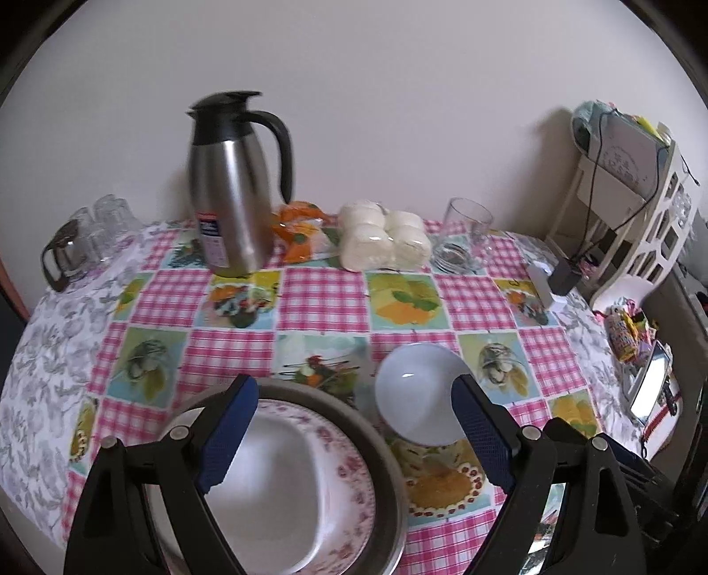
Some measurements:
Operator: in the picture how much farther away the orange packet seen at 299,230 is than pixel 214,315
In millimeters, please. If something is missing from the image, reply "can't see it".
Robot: approximately 75 mm
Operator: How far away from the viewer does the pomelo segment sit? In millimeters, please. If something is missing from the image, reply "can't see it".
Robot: can't see it
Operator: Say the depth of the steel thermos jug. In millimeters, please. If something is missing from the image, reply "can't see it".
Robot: approximately 307 mm
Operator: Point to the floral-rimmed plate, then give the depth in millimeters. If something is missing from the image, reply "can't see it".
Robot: 350,482, 196 mm
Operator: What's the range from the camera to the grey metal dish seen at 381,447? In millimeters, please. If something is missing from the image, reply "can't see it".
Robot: approximately 203 mm
